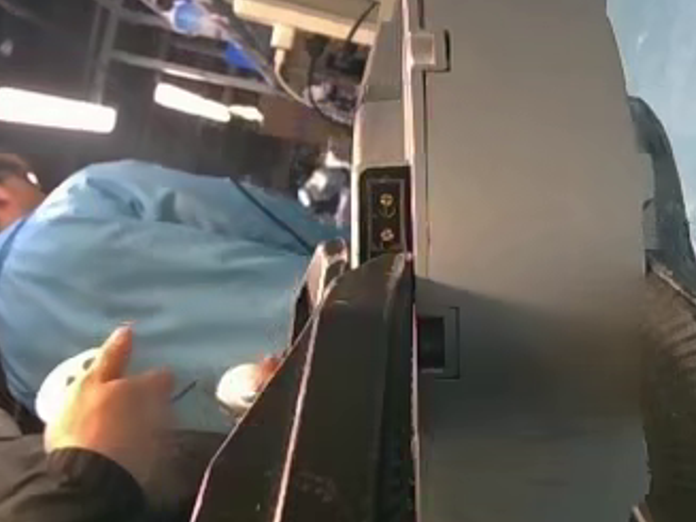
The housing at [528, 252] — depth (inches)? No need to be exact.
Its depth is about 4 inches.
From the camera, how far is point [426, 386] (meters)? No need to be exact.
It's 0.09 meters away.
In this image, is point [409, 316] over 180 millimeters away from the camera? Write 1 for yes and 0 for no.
0
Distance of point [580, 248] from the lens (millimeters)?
I'd say 91 millimeters.
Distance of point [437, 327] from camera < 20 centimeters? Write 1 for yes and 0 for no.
1
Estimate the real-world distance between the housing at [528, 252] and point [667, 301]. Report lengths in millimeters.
Estimated: 16 millimeters.
